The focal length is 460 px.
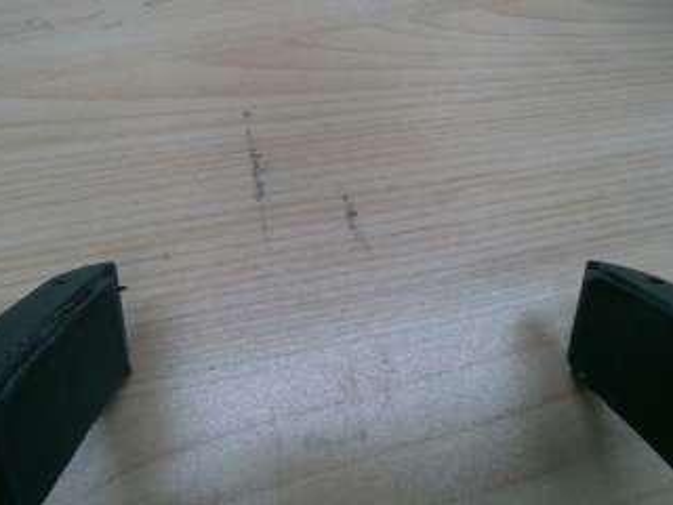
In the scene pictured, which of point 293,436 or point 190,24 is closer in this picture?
point 293,436

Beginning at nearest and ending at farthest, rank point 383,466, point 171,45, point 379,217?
point 383,466, point 379,217, point 171,45

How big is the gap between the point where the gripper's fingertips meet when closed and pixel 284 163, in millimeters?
34

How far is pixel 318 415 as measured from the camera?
92 mm

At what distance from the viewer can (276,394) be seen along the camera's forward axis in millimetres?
93

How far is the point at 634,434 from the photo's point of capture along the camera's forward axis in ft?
0.312

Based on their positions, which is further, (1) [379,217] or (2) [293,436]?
(1) [379,217]

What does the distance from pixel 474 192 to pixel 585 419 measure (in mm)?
56

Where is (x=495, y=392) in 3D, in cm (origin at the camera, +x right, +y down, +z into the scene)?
(3.2, 2.9, 9.7)

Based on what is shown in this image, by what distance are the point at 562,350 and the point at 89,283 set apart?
0.095m

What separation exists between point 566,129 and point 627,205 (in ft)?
0.085

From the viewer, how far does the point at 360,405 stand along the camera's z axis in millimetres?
94

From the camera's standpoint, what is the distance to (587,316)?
85 millimetres

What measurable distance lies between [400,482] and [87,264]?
0.084m

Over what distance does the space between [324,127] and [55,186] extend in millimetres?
72

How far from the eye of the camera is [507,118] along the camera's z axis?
13.1 centimetres

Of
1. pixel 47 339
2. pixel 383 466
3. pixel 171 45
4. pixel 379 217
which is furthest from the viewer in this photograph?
pixel 171 45

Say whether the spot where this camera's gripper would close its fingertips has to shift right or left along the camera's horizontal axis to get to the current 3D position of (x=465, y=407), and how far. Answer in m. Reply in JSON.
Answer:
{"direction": "right", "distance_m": 0.026}

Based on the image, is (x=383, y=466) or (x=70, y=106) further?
(x=70, y=106)

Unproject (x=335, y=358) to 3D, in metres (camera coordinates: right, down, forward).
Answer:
(0.000, 0.023, 0.098)

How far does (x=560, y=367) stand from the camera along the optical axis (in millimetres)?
100

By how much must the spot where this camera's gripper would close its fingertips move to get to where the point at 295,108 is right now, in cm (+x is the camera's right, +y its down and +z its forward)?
(-1.2, -4.8, 1.4)

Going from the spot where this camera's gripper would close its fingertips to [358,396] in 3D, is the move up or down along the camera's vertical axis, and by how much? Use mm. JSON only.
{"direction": "down", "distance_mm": 22}

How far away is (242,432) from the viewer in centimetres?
9.0

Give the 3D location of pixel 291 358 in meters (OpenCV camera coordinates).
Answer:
(-0.010, 0.023, 0.097)

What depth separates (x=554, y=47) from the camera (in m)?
0.144

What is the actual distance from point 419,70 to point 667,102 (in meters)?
0.070
